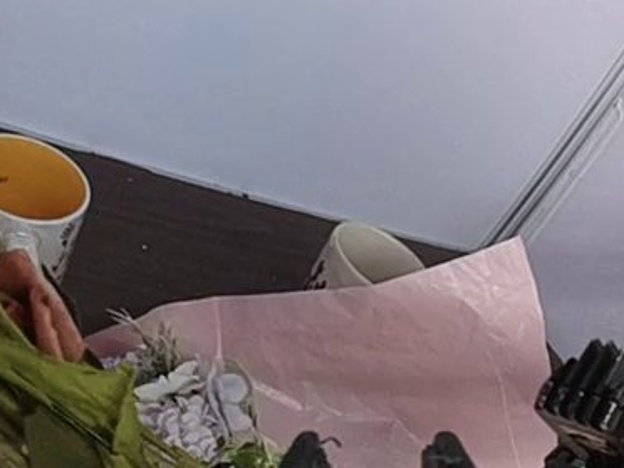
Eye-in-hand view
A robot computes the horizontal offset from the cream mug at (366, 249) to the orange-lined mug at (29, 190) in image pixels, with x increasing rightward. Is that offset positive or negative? Negative
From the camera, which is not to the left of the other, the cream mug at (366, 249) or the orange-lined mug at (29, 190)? The cream mug
